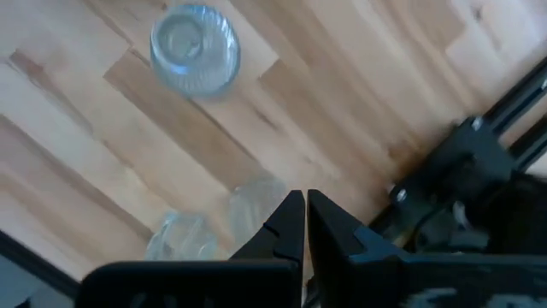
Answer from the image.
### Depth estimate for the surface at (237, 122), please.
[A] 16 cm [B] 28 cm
B

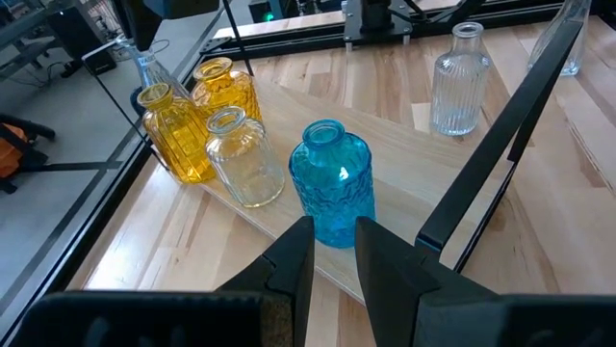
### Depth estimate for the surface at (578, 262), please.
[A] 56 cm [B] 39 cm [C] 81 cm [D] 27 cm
D

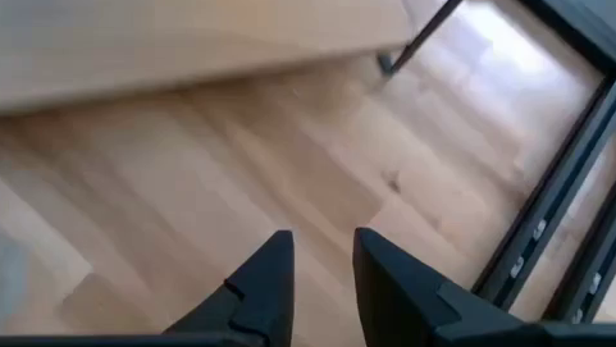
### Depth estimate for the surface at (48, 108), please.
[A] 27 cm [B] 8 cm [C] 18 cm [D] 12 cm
A

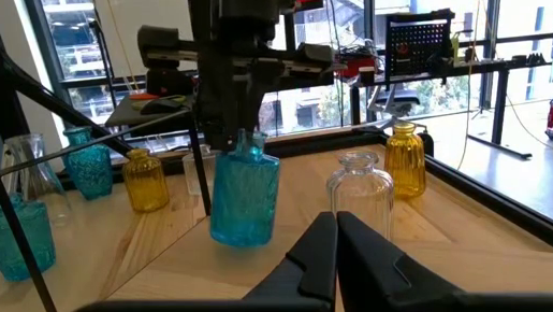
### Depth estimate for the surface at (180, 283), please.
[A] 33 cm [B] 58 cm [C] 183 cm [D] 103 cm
A

